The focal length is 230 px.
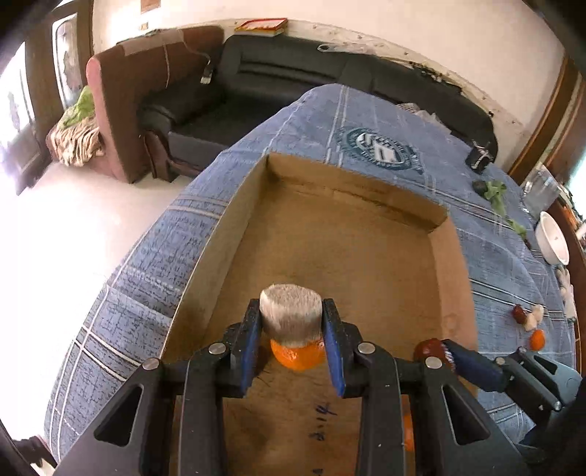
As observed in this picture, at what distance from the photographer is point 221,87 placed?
108.3 cm

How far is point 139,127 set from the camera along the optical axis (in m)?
0.95

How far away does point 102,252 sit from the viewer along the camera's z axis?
2.918 ft

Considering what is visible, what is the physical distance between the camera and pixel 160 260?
0.501 ft

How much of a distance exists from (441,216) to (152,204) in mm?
1335

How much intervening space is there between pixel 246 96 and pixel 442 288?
137.0cm

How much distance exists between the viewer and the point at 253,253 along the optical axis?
0.17m

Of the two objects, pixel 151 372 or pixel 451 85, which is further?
pixel 451 85

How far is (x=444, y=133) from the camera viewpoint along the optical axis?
0.47m

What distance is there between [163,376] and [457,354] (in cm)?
15.2

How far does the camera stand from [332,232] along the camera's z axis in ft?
0.65

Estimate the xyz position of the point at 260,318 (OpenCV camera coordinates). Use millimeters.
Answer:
(-15, 34, 103)

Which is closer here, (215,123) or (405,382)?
(405,382)

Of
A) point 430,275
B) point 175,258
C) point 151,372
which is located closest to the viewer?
point 151,372

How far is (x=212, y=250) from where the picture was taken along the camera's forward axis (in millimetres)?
138

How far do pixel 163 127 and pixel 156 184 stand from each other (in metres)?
0.40

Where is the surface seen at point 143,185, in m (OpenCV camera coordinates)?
(-0.950, -0.392, 1.175)

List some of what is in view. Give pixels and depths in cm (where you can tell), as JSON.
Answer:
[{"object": "sofa", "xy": [293, 77], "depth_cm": 101.3}, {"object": "cardboard tray", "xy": [351, 190], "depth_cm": 21.1}, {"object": "pale round rough-skinned fruit", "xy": [290, 313], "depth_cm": 9.9}, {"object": "white bowl", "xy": [553, 238]}, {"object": "blue checked tablecloth", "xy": [366, 121], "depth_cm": 37.3}, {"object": "orange", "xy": [299, 357], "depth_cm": 11.1}]
